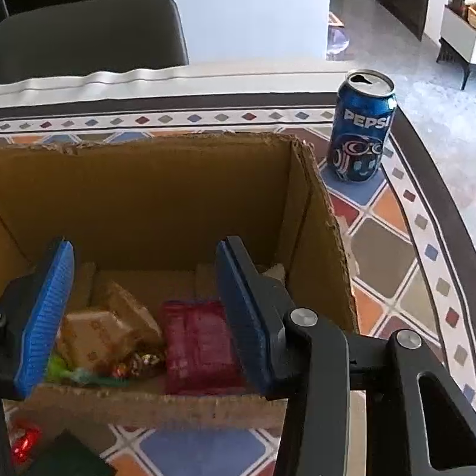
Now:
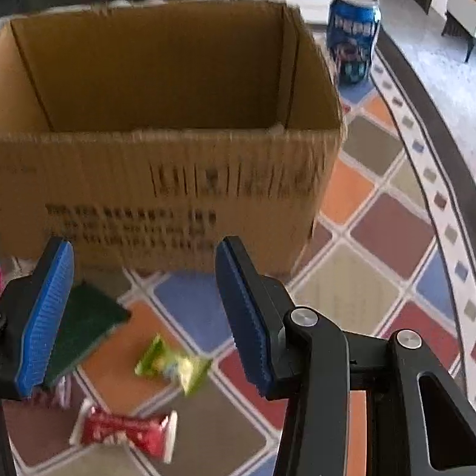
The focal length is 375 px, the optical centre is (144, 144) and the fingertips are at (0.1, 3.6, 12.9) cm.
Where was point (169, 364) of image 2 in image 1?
out of view
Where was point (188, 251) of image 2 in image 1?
[175, 402]
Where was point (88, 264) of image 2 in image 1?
[70, 416]
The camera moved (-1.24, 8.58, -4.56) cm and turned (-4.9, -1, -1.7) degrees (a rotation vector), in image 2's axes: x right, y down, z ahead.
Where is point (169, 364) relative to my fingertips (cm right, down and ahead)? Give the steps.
Same point in image 1: out of view, so can't triangulate
Depth ≈ 20.9 cm
Right of the camera ≈ 1.6 cm
Down from the camera ≈ 14.0 cm
Offset = (right, down, depth) − fingertips = (1.6, 14.0, 20.9) − (0.1, 3.6, 12.9) = (1.5, 10.4, 8.0) cm
If I closed now, would that point be between the fingertips? no
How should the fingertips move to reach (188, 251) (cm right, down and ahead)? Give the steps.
Same point in image 1: (175, 402)
Lens distortion: too large to triangulate
Depth ≈ 23.9 cm
Right of the camera ≈ 2.9 cm
Down from the camera ≈ 7.0 cm
Offset = (right, down, depth) − fingertips = (2.9, 7.0, 23.9) − (0.1, 3.6, 12.9) = (2.8, 3.4, 11.0) cm
If I closed now, would that point be between the fingertips? no
